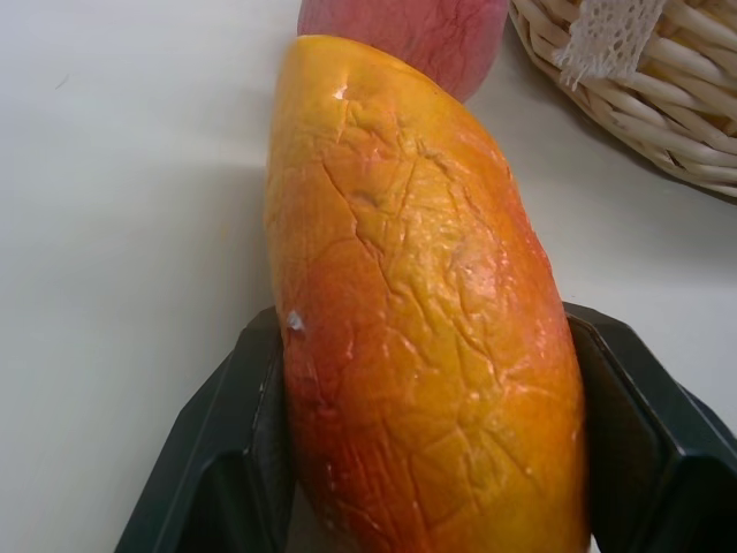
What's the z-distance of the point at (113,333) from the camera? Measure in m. 0.099 m.
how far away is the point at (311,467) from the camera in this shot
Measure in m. 0.062 m.
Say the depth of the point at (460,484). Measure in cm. 5.5 cm.
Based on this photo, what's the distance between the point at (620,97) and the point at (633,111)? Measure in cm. 0.7 cm.
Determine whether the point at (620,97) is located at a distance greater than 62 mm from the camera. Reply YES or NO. YES.
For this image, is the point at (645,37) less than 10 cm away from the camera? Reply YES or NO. NO.
